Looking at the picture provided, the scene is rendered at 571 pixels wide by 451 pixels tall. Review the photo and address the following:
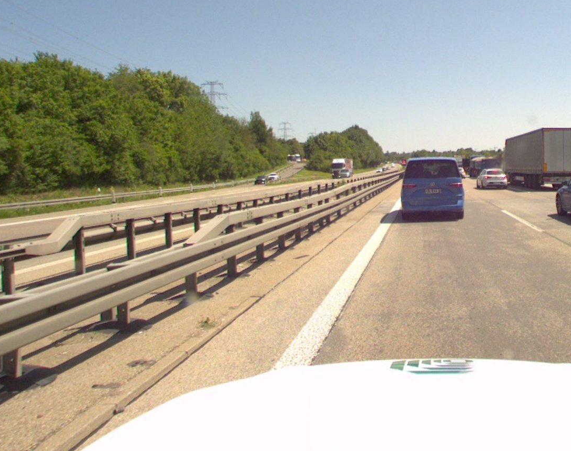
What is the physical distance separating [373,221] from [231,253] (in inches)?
338

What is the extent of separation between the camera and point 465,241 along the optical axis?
33.0 feet

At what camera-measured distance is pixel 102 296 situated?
4725 mm

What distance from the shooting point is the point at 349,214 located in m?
18.0

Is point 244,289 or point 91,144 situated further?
point 91,144

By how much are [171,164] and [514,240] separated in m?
64.1

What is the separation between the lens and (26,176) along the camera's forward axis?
42.6 m

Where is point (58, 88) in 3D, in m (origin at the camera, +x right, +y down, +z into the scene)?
(-18.67, -12.06, 50.48)

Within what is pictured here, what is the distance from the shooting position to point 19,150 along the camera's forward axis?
4059 centimetres

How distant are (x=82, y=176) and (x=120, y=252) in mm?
41796

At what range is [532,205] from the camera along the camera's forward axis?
17.7 meters

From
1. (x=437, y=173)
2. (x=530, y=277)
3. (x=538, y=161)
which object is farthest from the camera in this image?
(x=538, y=161)

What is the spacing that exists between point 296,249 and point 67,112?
4373 centimetres

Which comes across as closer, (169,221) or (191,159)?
(169,221)

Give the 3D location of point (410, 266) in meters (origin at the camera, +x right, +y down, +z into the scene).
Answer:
(1.98, 0.64, 7.83)

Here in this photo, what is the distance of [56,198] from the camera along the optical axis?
46139mm

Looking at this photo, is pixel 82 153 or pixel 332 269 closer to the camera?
pixel 332 269

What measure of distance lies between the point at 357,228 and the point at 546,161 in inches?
804

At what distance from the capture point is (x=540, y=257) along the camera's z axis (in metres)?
7.84

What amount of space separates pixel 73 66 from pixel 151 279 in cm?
5288

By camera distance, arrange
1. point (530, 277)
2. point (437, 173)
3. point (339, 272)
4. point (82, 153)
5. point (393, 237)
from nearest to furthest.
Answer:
point (530, 277) → point (339, 272) → point (393, 237) → point (437, 173) → point (82, 153)

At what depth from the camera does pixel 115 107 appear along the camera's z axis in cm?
5918

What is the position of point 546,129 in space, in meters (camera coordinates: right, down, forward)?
(15.88, -5.63, 27.96)
